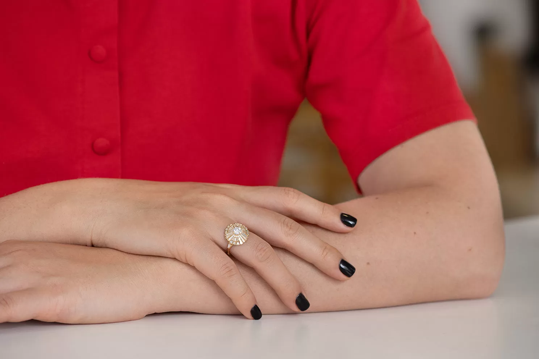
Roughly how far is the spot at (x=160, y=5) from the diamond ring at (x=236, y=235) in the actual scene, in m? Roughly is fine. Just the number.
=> 0.20
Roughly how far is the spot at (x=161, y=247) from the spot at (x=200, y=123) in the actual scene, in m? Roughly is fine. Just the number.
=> 0.16
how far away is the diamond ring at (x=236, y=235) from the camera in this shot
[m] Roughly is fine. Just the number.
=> 0.53
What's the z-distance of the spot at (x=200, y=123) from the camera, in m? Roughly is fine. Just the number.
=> 0.67
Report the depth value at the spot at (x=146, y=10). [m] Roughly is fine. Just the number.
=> 0.64
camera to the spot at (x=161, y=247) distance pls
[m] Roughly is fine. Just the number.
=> 0.53
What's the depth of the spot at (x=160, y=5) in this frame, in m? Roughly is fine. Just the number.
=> 0.64
